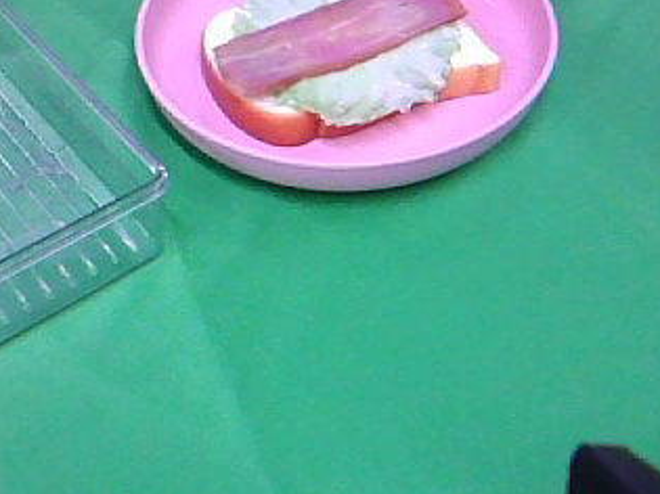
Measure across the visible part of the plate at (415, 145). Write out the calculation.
True span: about 20.7 cm
Edges: (137, 46), (556, 46)
Span in the image = 556 - 137 = 419 px
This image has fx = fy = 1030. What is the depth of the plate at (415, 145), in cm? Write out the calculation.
Depth = focal length * true span / span in the image = 1030 * 20.7 / 419 = 50.9 cm
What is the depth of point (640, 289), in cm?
44.6
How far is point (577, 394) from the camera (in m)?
0.414
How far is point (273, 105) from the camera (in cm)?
49.7
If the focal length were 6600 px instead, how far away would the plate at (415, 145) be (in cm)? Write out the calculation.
Depth = focal length * true span / span in the image = 6600 * 20.7 / 419 = 326.1 cm
